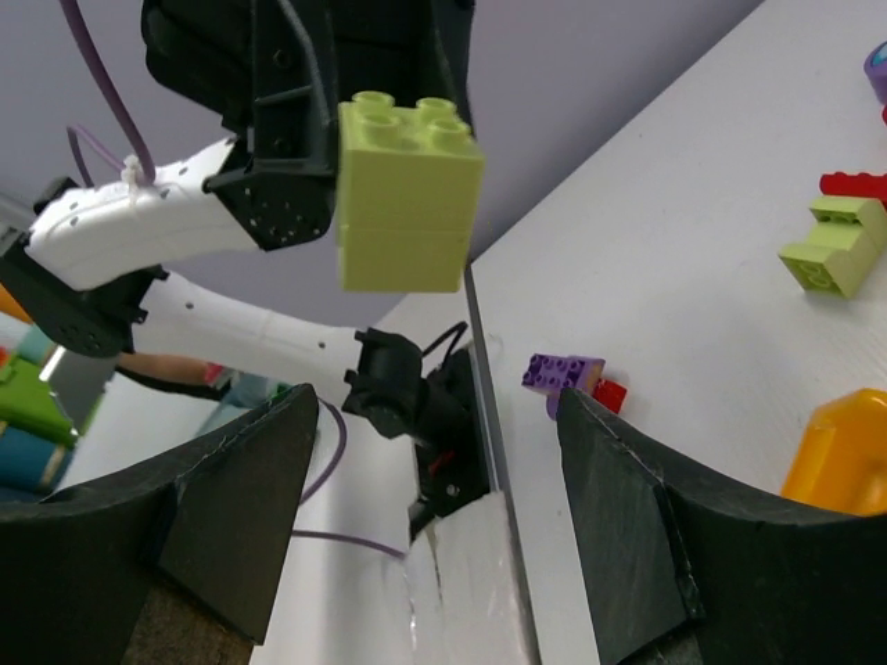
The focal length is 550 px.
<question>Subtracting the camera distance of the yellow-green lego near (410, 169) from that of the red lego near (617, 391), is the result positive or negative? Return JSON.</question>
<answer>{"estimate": "positive"}</answer>
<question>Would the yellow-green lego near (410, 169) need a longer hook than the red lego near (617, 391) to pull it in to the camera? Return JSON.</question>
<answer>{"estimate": "no"}</answer>
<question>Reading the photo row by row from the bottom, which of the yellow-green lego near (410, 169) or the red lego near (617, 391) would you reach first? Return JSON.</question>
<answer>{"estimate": "the red lego"}</answer>
